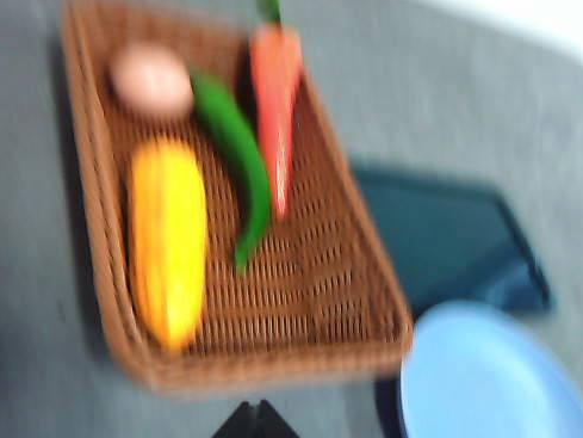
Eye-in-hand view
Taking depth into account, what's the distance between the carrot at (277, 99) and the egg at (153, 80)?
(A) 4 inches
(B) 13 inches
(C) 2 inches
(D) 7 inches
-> A
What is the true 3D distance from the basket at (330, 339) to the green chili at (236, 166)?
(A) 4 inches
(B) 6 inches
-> B
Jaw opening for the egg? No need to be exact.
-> 2 inches
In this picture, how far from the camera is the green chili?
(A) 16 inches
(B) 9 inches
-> A
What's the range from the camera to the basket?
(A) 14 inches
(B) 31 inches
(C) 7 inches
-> A
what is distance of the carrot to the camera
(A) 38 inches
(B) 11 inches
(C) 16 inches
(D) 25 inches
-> C
